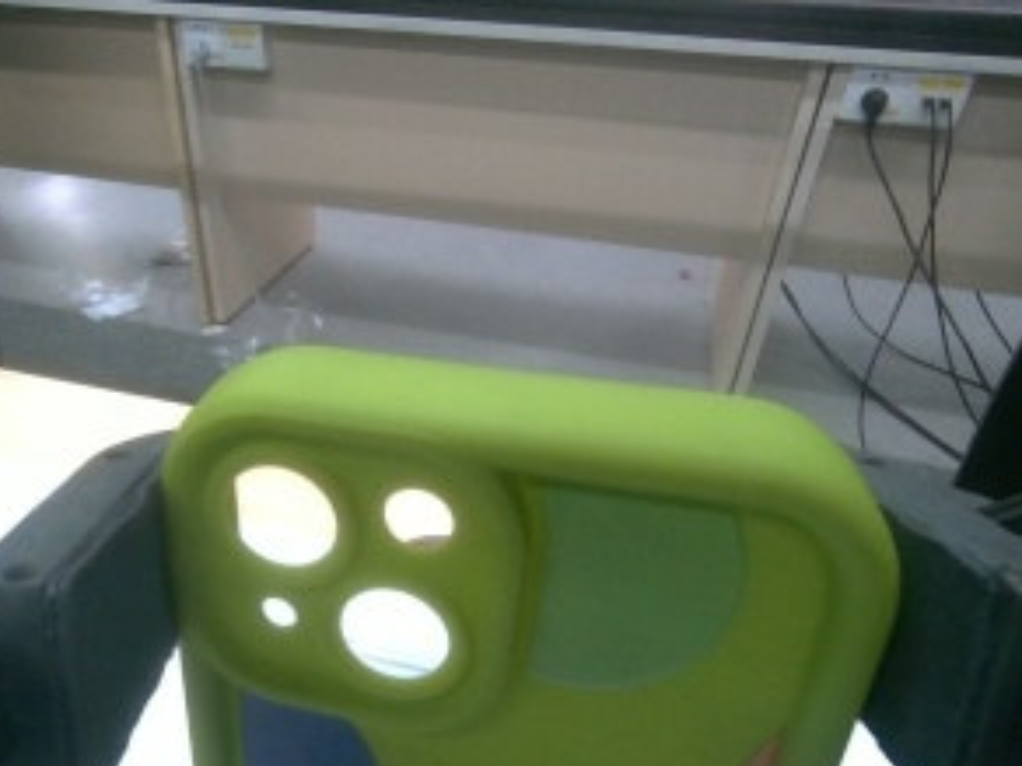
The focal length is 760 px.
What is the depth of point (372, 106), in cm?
145.9
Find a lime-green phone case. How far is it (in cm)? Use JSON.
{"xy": [537, 582], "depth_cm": 8.0}
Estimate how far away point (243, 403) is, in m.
0.08
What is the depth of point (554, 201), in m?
1.48
